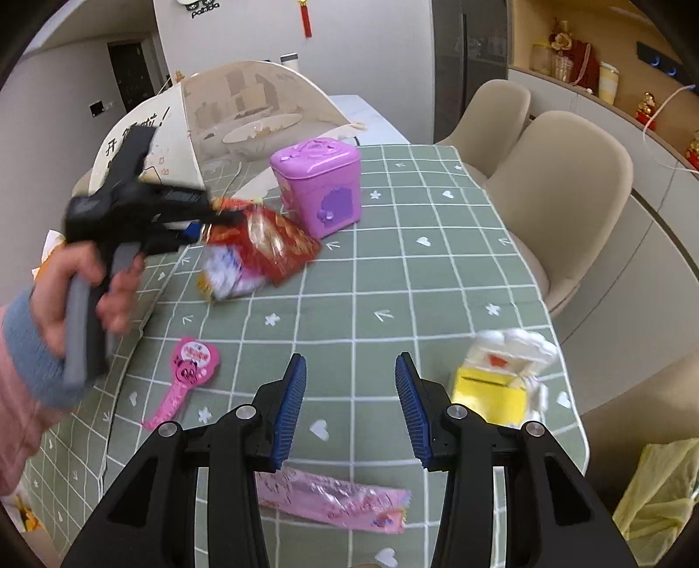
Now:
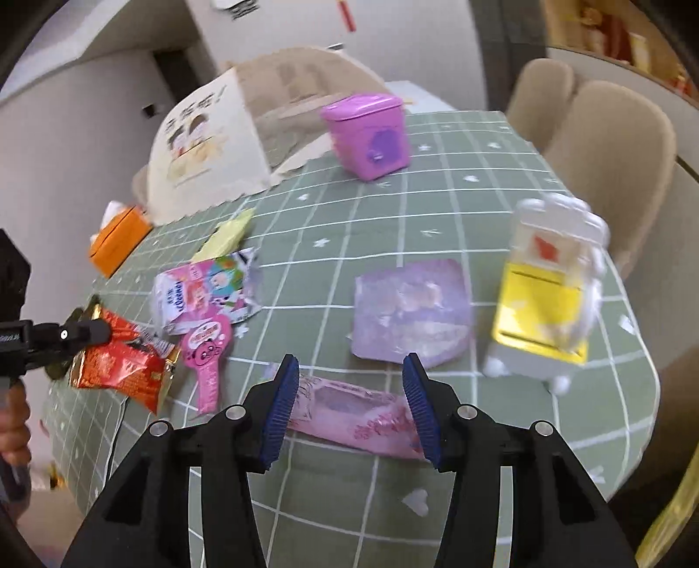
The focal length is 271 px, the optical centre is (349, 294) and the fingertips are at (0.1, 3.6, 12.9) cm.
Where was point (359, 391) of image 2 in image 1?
[329, 482]
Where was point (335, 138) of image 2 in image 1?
[285, 188]
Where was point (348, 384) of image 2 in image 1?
[319, 476]
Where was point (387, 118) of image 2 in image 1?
[342, 176]
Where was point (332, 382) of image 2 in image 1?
[306, 474]
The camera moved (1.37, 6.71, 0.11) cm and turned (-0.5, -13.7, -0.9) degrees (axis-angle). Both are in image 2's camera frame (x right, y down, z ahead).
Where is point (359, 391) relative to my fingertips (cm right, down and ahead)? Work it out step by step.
Match in image 1: (329, 482)
Lens distortion: too large to triangulate
Depth by eye ~ 14.1 cm
Right of the camera ~ 0.5 cm
Down from the camera ~ 5.3 cm
From the fingertips = (right, down, depth) - fingertips = (0.5, 5.3, 14.1) - (0.1, 3.6, 12.9) = (0.4, 1.7, 1.2) cm
Would the fingertips close on that exact spot? no
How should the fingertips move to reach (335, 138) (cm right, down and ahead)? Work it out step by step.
Match in image 1: (285, 188)
Lens distortion: too large to triangulate
Depth by eye ~ 27.3 cm
Right of the camera ~ -1.6 cm
Down from the camera ~ -17.9 cm
From the fingertips = (right, down, depth) - fingertips = (-1.6, -17.9, 27.3) - (0.1, 3.6, 12.9) = (-1.7, -21.5, 14.4) cm
Would the fingertips close on that exact spot? no
